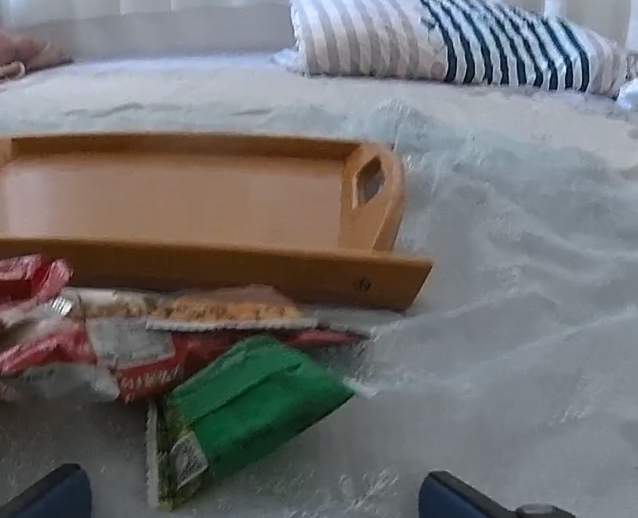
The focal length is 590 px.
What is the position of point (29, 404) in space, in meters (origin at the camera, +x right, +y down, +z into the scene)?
(-0.101, 0.049, 0.184)

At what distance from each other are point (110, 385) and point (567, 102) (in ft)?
3.94

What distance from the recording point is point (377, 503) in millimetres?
159

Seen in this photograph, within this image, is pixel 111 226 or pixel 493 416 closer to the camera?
pixel 493 416

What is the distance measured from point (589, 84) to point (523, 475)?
1380 mm

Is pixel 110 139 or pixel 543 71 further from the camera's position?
pixel 543 71

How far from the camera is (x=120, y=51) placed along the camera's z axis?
5.592ft

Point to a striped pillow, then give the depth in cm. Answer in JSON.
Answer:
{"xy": [460, 39], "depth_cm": 127.4}

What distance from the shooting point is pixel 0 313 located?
0.598ft

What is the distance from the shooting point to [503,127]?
814 millimetres

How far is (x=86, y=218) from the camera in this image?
1.145 ft

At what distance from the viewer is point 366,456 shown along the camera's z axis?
0.578 ft

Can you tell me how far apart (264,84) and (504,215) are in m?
0.76

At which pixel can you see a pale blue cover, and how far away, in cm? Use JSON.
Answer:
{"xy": [579, 318], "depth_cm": 26.4}

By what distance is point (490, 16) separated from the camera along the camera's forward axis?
1.38 metres

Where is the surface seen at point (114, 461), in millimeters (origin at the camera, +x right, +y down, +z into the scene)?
(-63, 62, 166)

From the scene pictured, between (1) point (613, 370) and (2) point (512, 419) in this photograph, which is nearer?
(2) point (512, 419)

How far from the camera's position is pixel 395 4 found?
4.387 ft

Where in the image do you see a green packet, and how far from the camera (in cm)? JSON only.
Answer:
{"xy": [251, 410], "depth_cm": 16.3}

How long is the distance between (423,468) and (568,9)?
6.032 ft
